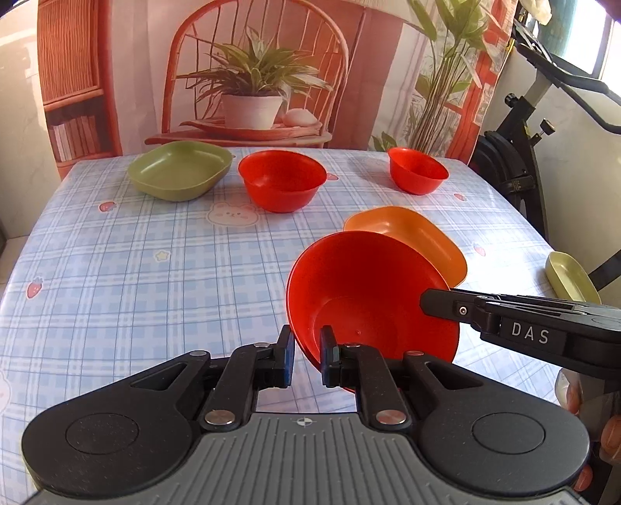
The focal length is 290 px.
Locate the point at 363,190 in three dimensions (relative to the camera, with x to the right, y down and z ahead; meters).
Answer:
(0.095, -0.118, 0.458)

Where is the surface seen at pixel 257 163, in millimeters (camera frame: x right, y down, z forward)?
(-66, -139, 387)

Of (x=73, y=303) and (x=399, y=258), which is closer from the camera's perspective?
(x=399, y=258)

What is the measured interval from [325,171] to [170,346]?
0.28 meters

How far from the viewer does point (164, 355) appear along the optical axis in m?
0.22

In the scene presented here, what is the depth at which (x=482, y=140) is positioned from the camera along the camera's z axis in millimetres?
853

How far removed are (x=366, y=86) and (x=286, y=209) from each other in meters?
0.49

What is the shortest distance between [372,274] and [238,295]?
0.14 metres

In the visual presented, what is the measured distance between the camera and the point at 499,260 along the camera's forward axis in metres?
0.39

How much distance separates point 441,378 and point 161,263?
291mm

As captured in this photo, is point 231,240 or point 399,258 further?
point 231,240

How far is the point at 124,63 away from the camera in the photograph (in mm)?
411

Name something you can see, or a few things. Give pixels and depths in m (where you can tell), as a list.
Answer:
- green square plate (179,168): 0.412 m
- red bowl (372,295): 0.208 m
- pale yellow-green dish (571,278)
- exercise bike (520,155): 0.721 m
- blue checked cloth (136,272): 0.275 m

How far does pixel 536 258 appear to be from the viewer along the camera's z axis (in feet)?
1.39

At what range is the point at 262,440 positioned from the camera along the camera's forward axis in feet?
0.17

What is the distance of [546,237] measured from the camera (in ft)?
2.24

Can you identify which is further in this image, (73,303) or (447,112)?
(447,112)

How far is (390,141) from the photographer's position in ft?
2.50
